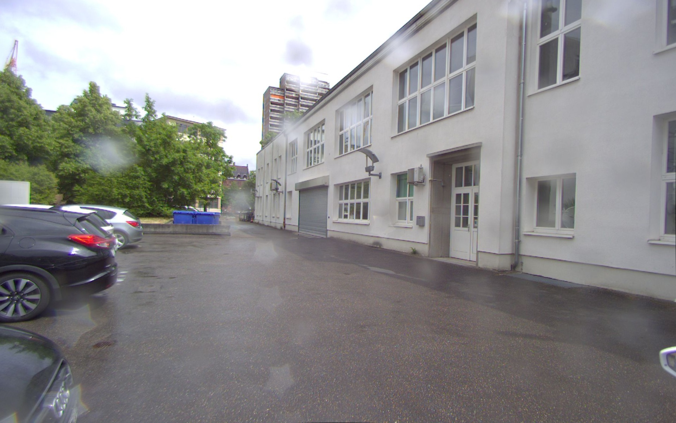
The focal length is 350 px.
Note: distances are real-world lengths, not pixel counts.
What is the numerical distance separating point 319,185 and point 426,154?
11264mm

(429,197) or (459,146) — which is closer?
(459,146)

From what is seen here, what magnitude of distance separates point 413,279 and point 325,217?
9642 mm

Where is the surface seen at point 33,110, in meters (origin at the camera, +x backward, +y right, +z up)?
(-32.55, -28.82, 9.29)

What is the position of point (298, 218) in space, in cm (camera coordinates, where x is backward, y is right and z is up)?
(-2751, -338, -33)

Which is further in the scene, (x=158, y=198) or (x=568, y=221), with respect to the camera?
(x=158, y=198)

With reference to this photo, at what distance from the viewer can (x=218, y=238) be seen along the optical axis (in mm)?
17574

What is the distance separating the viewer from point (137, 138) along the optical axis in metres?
24.2

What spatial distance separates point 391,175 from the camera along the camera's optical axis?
1490cm

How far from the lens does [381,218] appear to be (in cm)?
1537

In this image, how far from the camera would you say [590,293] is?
733 centimetres

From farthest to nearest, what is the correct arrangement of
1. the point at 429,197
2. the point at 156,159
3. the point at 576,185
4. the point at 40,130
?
the point at 40,130, the point at 156,159, the point at 429,197, the point at 576,185

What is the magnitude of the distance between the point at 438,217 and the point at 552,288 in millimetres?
4497

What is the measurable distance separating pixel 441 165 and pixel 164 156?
20927 mm

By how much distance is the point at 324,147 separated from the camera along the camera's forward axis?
72.7 feet

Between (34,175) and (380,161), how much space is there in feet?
73.0

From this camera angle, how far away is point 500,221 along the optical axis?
953 centimetres

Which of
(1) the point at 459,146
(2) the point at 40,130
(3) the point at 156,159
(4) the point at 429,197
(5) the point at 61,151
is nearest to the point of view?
(1) the point at 459,146

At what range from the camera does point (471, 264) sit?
10.1 metres

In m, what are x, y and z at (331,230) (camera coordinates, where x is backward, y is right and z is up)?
(-20.84, -0.52, -0.95)

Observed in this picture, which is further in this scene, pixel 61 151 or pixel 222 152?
pixel 222 152

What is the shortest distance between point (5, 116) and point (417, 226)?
3940cm

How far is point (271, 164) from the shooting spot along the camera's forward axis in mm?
36341
